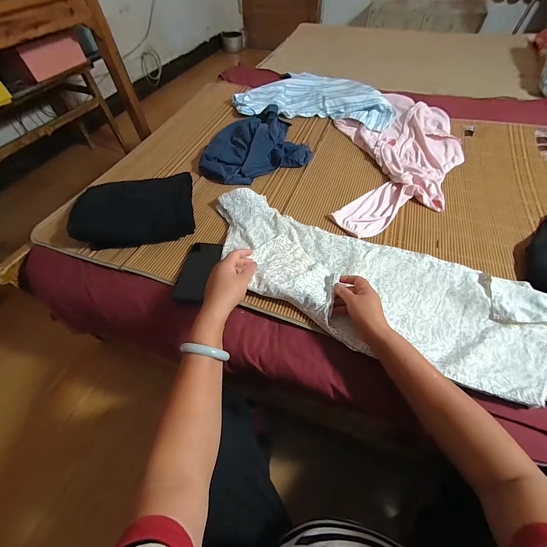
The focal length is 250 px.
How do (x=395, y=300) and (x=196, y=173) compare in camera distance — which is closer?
(x=395, y=300)

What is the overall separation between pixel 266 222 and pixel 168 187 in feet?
0.83

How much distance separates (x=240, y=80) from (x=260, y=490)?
1.45 meters

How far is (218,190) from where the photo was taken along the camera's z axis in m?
0.73

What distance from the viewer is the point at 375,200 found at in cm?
70.6

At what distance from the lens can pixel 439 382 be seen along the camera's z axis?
1.167 ft

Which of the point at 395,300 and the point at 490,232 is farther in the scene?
the point at 490,232

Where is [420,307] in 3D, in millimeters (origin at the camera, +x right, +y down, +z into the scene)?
(295, 68, 512)

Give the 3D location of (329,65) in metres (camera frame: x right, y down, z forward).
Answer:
(0.319, -1.178, 1.439)

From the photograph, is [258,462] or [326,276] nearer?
[258,462]

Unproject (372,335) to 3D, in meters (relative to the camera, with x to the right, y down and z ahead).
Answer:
(0.160, 0.101, 0.412)

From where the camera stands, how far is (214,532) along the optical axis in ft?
1.15

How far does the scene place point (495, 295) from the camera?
0.50 metres

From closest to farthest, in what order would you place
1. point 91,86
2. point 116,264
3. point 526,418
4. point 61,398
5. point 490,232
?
point 526,418
point 116,264
point 490,232
point 61,398
point 91,86

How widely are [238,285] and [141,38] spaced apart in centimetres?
237.0

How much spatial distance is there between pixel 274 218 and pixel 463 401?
0.49 m

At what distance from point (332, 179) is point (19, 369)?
1.29 m

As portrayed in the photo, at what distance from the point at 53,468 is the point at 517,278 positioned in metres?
1.32

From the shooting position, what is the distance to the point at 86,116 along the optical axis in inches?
57.04

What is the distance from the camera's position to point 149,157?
80.5 centimetres

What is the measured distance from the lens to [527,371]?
427 millimetres

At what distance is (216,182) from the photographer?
0.75 m

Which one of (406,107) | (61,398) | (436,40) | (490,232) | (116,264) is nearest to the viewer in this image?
(116,264)
